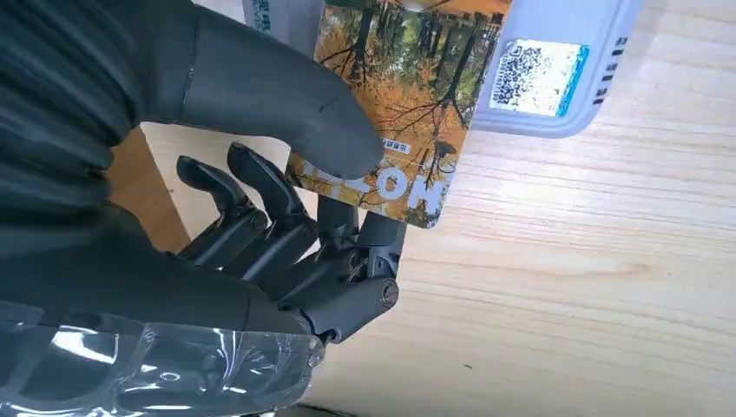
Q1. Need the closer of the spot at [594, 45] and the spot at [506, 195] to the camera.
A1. The spot at [594, 45]

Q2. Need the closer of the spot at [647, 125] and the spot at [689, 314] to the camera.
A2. The spot at [647, 125]

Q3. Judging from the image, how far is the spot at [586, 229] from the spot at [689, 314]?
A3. Roughly 3.5 inches

